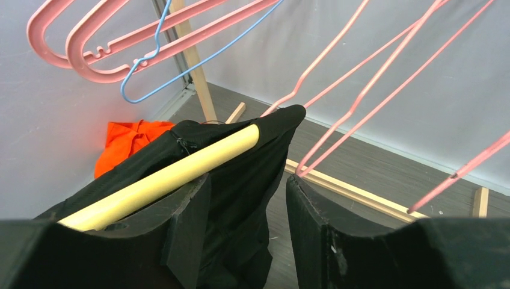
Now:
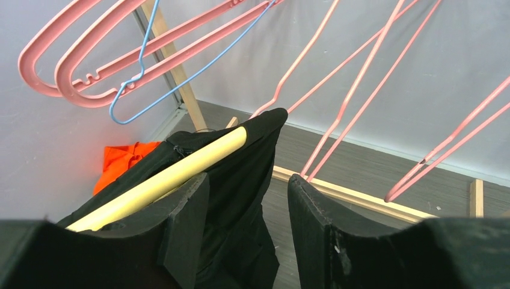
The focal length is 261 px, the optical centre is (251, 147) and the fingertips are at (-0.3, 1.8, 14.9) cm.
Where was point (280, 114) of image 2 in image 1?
[298, 112]
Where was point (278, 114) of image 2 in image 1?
[295, 112]
